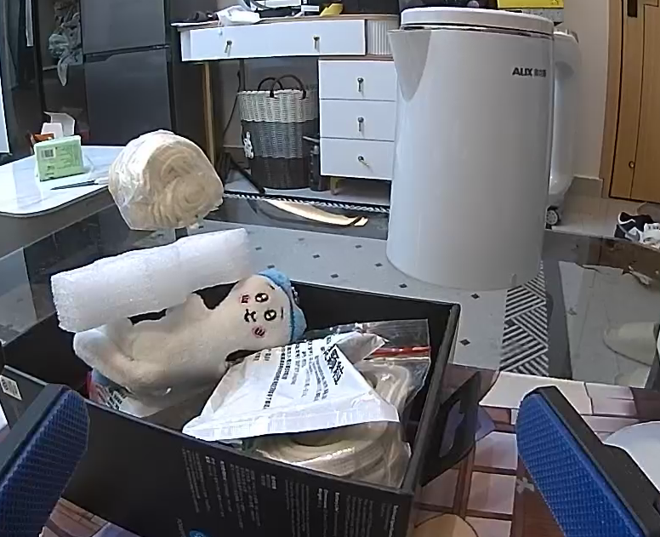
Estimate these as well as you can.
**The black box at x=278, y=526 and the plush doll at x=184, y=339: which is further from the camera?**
The plush doll

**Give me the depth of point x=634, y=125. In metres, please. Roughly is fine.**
2.04 metres

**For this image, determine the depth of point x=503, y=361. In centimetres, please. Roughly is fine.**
32 centimetres

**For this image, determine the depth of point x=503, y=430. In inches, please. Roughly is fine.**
10 inches

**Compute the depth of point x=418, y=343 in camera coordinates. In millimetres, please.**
243 millimetres

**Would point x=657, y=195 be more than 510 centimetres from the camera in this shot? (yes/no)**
No

